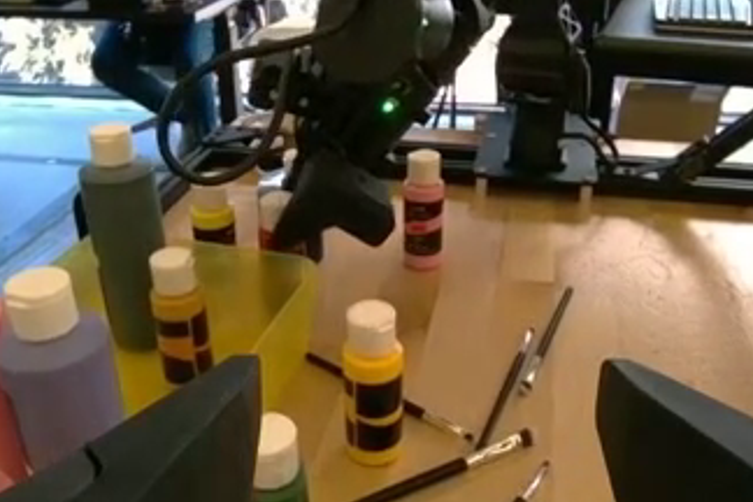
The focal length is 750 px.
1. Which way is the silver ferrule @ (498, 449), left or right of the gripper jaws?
right
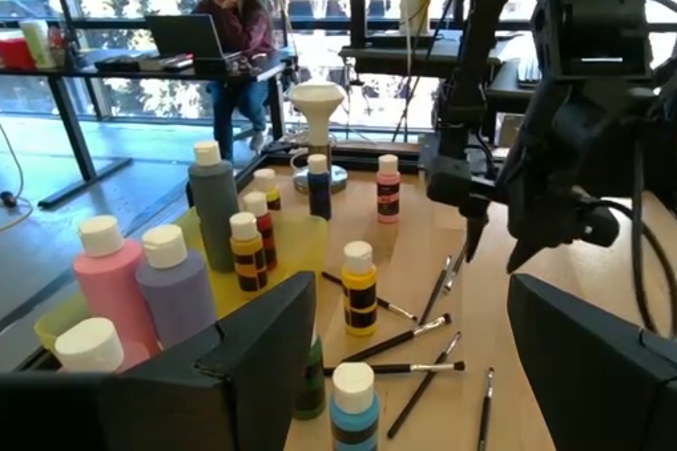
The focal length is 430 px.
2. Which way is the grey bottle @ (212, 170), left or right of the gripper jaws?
left
